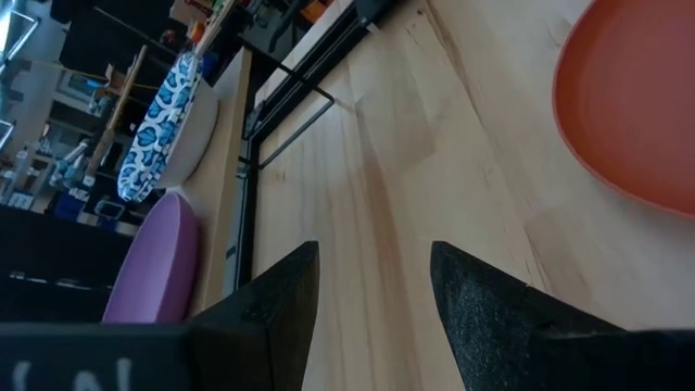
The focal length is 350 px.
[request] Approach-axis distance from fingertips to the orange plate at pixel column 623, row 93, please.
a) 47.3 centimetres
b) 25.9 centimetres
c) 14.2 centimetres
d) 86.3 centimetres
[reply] c
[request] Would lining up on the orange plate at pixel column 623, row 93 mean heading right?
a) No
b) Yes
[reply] b
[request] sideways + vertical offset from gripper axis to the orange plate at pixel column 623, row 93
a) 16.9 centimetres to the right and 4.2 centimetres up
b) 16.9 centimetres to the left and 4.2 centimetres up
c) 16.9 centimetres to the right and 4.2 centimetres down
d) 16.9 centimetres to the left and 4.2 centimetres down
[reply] a
